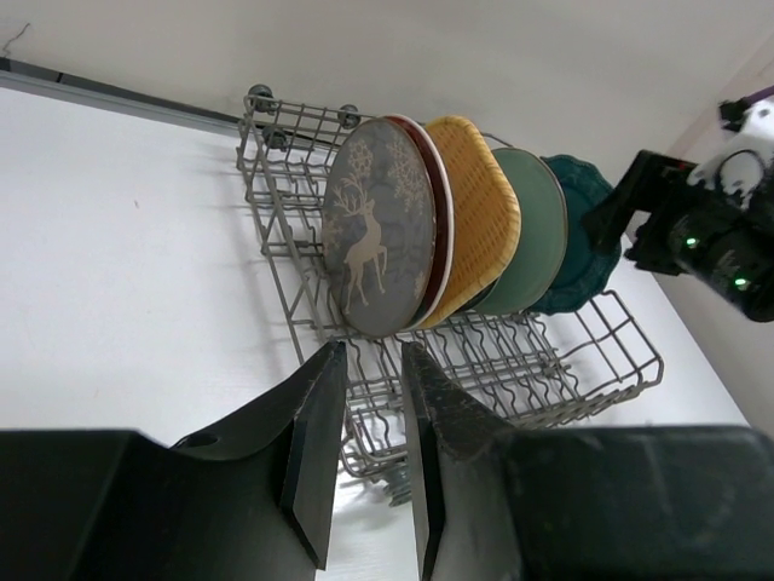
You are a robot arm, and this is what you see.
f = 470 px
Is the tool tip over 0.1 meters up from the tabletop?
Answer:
yes
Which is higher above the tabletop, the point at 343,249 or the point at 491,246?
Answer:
It's the point at 491,246.
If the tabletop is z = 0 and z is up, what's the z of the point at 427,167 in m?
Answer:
Its height is 0.198 meters.
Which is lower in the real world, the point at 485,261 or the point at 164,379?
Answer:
The point at 164,379 is lower.
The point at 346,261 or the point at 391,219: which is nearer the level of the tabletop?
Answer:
The point at 346,261 is lower.
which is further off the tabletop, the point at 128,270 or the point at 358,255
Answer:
The point at 358,255 is higher.
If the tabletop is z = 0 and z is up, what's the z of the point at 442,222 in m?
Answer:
Its height is 0.181 meters.
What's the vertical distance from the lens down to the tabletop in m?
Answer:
The camera is at 0.399 meters.
